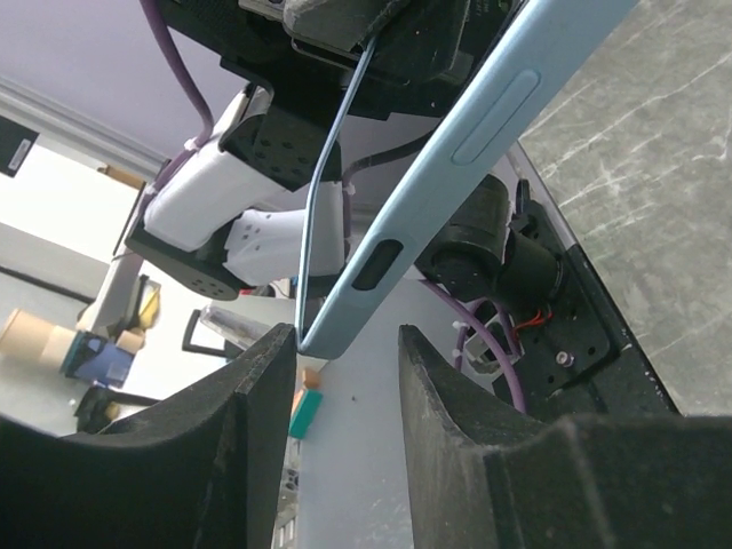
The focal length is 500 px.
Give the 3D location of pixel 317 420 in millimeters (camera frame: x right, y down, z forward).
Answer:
(-72, 215, 733)

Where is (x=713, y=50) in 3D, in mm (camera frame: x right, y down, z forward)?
(277, -179, 392)

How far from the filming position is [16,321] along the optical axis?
248.5cm

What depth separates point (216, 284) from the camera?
1.583 ft

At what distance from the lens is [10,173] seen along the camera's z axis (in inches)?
29.26

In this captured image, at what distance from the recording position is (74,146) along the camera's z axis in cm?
61.9

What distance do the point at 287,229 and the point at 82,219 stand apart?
3.111m

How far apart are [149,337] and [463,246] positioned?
2.757 meters

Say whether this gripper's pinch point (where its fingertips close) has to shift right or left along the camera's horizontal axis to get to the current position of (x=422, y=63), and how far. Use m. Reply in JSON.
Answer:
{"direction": "right", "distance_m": 0.022}

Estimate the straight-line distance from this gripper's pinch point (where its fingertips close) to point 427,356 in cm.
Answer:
4.1

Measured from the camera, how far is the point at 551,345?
0.402 meters

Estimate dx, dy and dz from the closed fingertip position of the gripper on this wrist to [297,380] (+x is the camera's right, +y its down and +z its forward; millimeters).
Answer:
(-103, 152, 648)

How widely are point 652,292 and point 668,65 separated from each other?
216mm

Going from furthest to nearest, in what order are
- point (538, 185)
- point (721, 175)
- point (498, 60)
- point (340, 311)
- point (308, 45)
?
point (538, 185)
point (721, 175)
point (308, 45)
point (340, 311)
point (498, 60)

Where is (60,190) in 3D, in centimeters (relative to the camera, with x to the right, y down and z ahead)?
(-192.8, -53.0, 309.3)

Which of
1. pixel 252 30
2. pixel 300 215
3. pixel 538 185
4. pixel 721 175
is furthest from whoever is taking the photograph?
pixel 538 185

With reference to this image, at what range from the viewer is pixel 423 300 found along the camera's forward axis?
0.612m

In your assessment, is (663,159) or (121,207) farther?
(121,207)

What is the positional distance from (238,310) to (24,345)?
2.316m

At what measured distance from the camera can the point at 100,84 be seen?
58.9 centimetres

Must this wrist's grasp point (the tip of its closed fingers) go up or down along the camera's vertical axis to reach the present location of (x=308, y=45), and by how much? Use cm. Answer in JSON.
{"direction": "up", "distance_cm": 8.8}

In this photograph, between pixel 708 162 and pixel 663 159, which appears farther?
pixel 663 159

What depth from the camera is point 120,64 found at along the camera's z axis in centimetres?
57.6

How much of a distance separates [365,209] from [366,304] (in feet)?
0.965

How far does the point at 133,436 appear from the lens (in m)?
0.067

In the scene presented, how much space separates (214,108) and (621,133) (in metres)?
0.464

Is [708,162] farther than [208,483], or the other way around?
[708,162]
